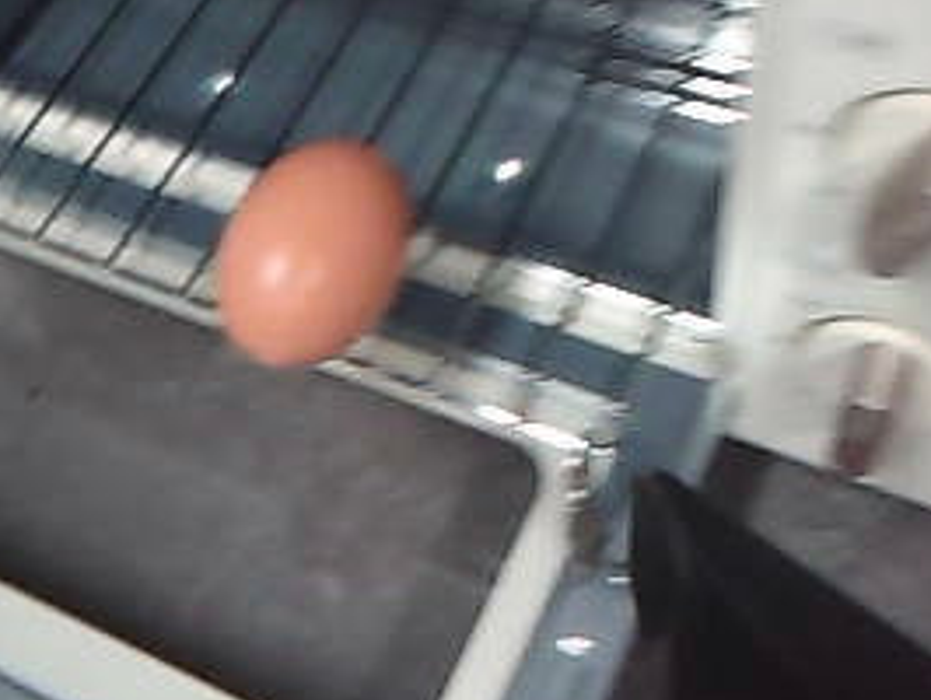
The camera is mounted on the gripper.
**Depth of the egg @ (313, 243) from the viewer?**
about 38.3 cm

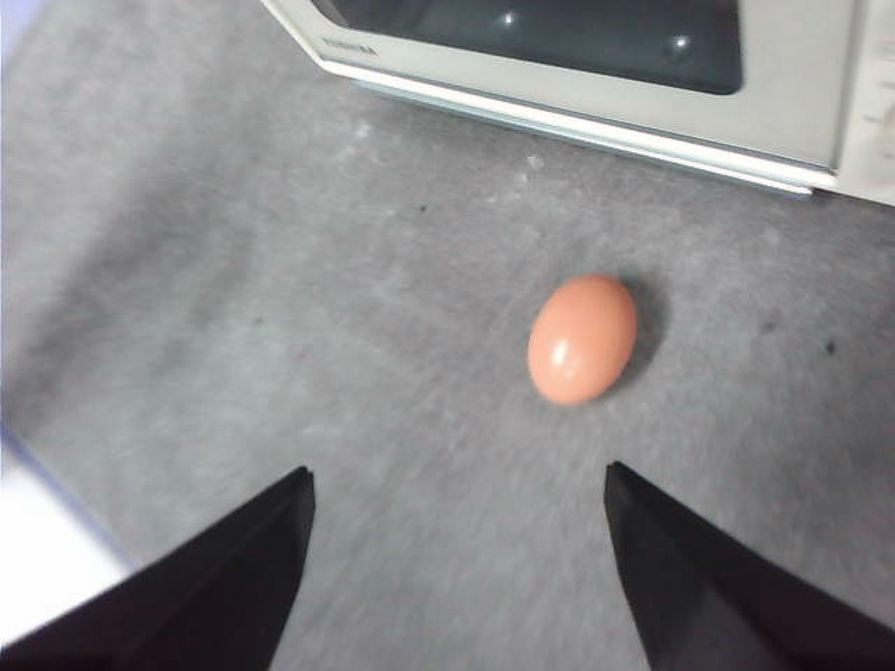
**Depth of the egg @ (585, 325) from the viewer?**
about 26.5 cm

